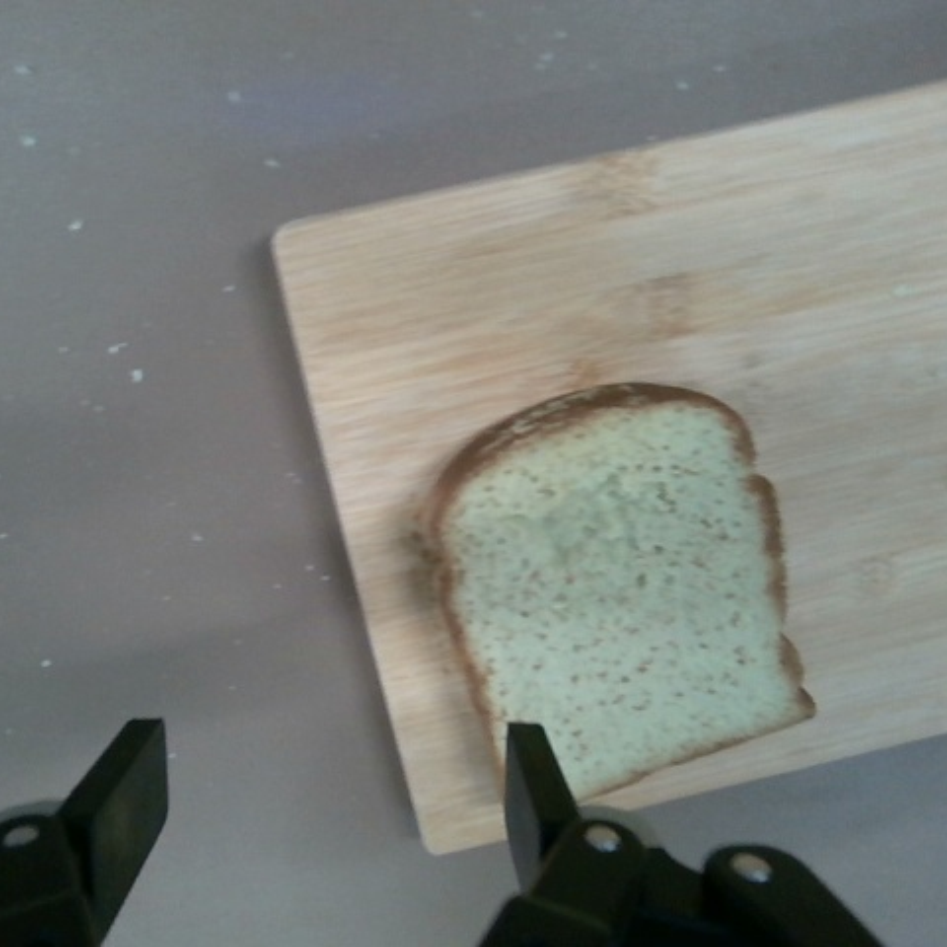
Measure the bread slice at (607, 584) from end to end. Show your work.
True size ~ 10.6 cm
Edge pixels: (457, 639), (778, 523)
Apparent size = sqrt((778 - 457)**2 + (639 - 523)**2) = 341 px
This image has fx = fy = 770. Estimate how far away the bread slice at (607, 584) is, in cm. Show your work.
Depth = focal length * true size / apparent size = 770 * 10.6 / 341 = 23.9 cm
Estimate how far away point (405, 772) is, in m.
0.278
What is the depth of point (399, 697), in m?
0.265
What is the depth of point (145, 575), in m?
0.253
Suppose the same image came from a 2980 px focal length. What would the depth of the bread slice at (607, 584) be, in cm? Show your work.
Depth = focal length * true size / apparent size = 2980 * 10.6 / 341 = 92.6 cm
